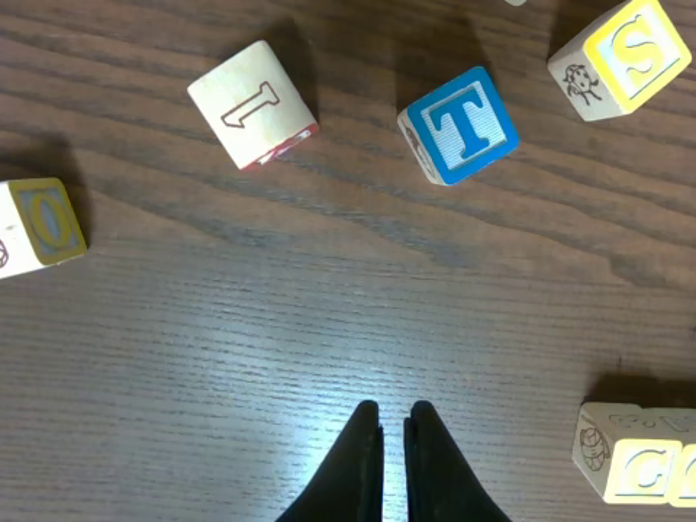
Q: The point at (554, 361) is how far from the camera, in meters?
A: The camera is 0.204 m from the point at (554, 361).
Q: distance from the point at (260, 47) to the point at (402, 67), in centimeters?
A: They're about 5.7 cm apart.
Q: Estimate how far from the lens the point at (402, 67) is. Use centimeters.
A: Roughly 17.9 cm from the viewpoint.
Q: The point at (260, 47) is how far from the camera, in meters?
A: The camera is 0.150 m from the point at (260, 47).
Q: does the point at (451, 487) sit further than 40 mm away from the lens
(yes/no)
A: yes
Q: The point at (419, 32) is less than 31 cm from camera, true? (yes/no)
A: yes
